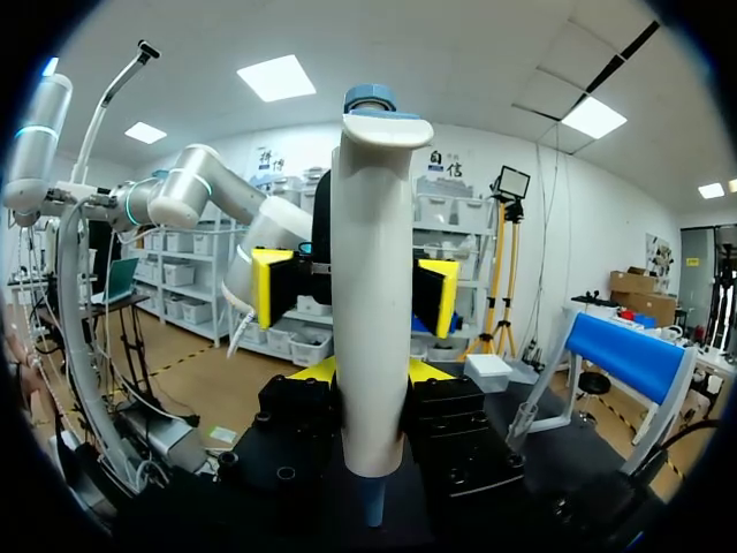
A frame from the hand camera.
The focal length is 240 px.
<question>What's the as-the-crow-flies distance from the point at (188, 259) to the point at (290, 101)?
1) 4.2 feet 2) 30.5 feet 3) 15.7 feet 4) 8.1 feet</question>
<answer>4)</answer>
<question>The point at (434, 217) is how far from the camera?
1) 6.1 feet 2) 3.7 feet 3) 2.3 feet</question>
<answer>1)</answer>
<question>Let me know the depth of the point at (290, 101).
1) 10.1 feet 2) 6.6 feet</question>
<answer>2)</answer>
